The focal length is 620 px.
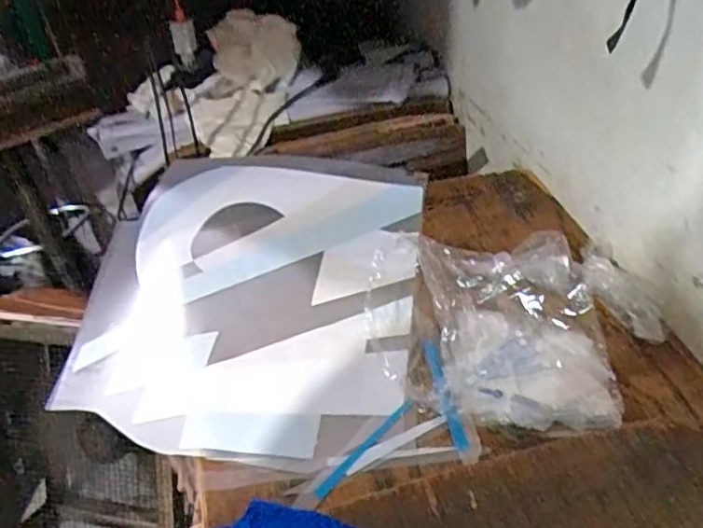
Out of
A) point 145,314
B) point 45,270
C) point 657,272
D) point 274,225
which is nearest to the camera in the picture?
point 657,272

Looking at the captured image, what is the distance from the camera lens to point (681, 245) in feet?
2.456

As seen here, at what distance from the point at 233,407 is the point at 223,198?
15.53 inches

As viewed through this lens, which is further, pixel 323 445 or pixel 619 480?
pixel 323 445

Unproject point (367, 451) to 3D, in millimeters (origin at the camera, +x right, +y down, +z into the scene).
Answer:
(18, 210, 692)

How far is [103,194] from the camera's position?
2.113m

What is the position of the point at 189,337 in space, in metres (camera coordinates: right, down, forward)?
(-0.220, 0.100, 0.837)

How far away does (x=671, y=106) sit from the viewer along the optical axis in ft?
2.319

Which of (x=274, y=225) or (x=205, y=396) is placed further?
(x=274, y=225)

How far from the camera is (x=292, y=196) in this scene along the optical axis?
3.350 feet

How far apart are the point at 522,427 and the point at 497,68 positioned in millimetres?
669

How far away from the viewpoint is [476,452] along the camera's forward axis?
0.669 meters

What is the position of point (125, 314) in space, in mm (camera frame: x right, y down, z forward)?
(-328, 74, 893)

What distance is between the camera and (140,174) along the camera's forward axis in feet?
4.090

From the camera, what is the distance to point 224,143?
4.112 ft

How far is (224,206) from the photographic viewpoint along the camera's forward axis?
1001 mm

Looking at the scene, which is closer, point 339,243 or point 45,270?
point 339,243

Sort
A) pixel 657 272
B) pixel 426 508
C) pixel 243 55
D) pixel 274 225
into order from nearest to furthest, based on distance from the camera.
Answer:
pixel 426 508
pixel 657 272
pixel 274 225
pixel 243 55

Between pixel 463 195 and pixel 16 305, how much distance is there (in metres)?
0.940

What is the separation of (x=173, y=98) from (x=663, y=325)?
3.255 ft

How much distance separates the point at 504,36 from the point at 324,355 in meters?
0.654

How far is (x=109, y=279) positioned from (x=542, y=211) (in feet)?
2.268

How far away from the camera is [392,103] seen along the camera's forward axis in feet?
4.320
